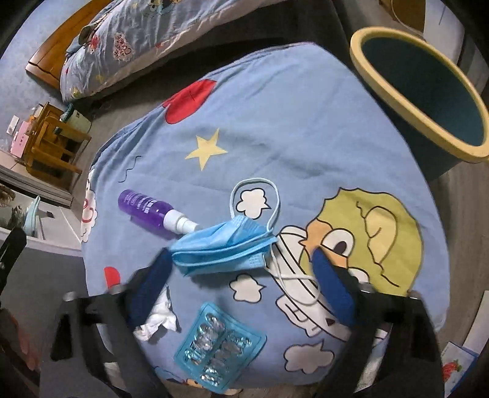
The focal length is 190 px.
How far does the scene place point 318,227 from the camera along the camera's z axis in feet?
0.486

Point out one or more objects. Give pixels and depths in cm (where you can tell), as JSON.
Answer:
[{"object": "crumpled white tissue", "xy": [157, 320], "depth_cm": 16.4}, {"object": "yellow-rimmed bin", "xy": [428, 88]}, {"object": "blue blister pack", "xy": [218, 338], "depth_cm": 13.8}, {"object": "blue cartoon bedsheet", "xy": [290, 116], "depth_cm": 18.3}, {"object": "blue face mask", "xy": [226, 247], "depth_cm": 13.8}, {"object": "purple spray bottle", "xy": [147, 209], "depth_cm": 18.5}]

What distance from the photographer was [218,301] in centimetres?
15.9

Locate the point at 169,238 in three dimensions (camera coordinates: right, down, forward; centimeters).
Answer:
(-8.2, 4.3, 19.8)

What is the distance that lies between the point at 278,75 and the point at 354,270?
237 millimetres

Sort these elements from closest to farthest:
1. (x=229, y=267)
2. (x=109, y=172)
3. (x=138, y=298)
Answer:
(x=138, y=298), (x=229, y=267), (x=109, y=172)

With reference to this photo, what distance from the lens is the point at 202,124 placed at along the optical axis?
22.3 cm

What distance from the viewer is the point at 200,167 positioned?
0.682 ft

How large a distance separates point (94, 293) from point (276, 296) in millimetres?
308

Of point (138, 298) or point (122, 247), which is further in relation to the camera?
point (122, 247)

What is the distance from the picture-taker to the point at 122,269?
21.1 cm

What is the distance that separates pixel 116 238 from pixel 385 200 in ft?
1.094

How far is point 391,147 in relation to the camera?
13.5 cm

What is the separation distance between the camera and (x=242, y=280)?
15.8 cm

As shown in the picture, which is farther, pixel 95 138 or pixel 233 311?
pixel 95 138

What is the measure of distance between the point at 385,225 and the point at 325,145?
9.3 cm

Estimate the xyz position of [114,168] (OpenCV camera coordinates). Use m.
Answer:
(-0.224, -0.057, 0.271)

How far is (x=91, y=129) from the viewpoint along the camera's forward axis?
3.289 feet
